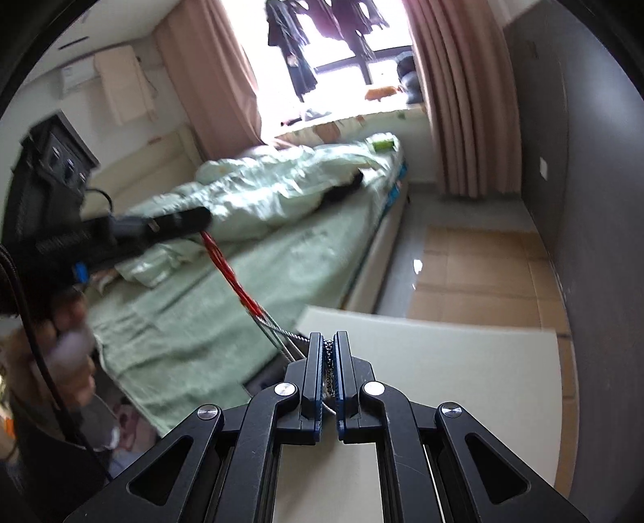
### State how much farther from the camera the spot at pixel (469, 246) is than the spot at pixel (463, 348).
80.2 cm

### Estimate how far the point seen at (262, 381) lies from the white table seen at (444, 363) in the physical scene.
25.5 cm

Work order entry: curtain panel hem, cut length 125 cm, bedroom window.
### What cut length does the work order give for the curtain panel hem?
The work order gives a cut length of 125 cm.

### Which lies at the greater depth: the spot at pixel (210, 216) or the point seen at (262, 381)?
the point seen at (262, 381)

### From this vantage point, how far off is the spot at pixel (253, 174)?
121.6 cm

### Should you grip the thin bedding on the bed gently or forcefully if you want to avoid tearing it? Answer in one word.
Gently

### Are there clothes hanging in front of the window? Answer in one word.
Yes

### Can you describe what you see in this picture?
A black gripper reaches over a white tabletop in a bedroom with a green-covered bed, pinkish curtains, clothes hanging by a bright window and a hand holding a black device on the left.

